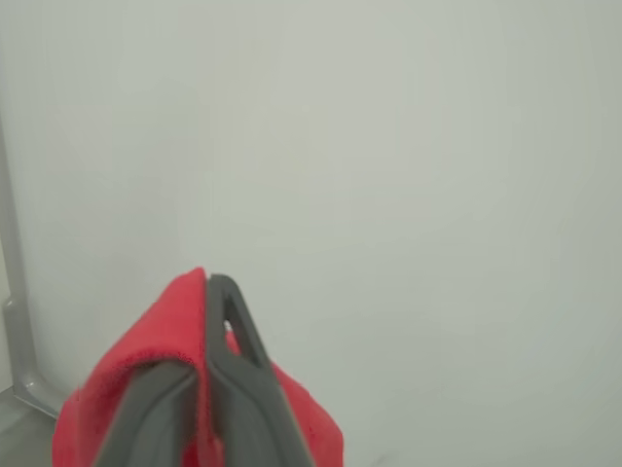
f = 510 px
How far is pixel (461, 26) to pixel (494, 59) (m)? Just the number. 0.037
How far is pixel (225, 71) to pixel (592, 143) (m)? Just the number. 0.328
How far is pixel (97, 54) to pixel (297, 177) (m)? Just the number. 0.305
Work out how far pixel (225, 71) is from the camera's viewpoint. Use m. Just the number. 0.546
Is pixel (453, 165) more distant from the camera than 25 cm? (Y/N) Y
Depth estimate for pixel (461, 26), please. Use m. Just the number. 0.454
